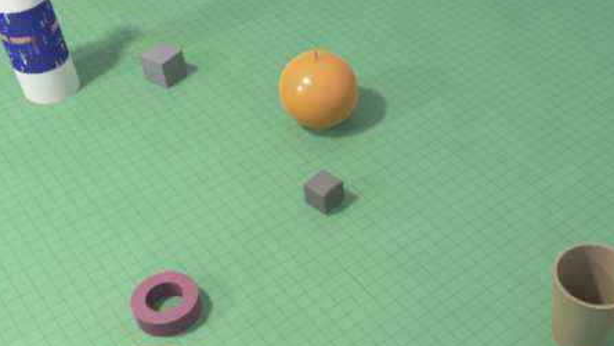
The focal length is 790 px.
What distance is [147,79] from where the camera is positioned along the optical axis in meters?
0.950

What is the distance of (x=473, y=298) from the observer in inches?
26.64

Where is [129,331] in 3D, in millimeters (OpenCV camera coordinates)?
(-149, 135, 687)

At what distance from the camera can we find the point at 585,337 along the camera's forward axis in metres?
0.598

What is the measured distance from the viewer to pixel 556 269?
59.6 cm

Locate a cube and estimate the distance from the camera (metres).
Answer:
[324, 191], 0.752 metres

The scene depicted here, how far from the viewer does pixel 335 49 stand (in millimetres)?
973

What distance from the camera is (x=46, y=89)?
0.920 metres

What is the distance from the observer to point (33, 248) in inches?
30.26

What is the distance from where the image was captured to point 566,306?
0.584 metres
